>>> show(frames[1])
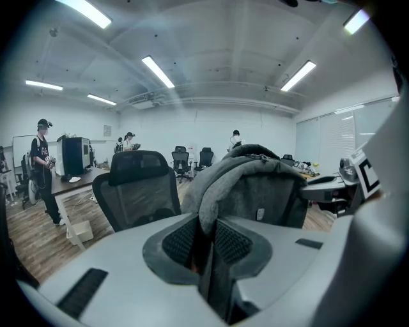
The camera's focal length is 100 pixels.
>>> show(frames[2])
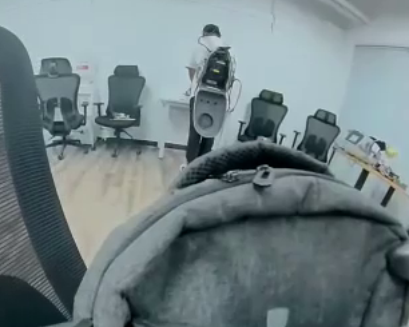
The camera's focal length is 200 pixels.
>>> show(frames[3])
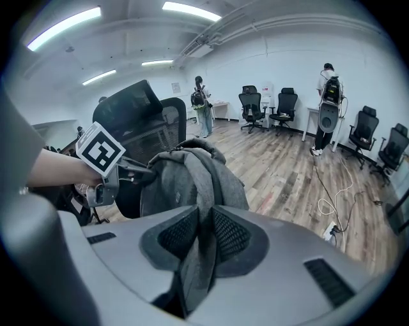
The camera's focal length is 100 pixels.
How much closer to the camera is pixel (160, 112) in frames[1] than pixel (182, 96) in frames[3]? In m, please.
1.14
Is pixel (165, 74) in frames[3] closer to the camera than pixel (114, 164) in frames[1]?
No
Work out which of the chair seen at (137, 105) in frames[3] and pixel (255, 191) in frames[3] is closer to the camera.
chair seen at (137, 105) in frames[3]
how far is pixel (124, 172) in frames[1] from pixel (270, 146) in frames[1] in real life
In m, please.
4.17
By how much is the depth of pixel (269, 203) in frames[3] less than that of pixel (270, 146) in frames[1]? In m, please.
2.41
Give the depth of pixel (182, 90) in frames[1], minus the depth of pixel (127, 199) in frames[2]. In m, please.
1.51
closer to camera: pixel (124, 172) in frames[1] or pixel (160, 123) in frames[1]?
pixel (124, 172) in frames[1]
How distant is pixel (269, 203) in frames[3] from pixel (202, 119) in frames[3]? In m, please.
2.43
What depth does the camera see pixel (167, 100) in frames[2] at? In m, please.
2.69
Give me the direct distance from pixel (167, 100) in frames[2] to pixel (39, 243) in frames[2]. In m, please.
2.69
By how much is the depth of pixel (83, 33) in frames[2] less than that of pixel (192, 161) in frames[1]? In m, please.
1.06
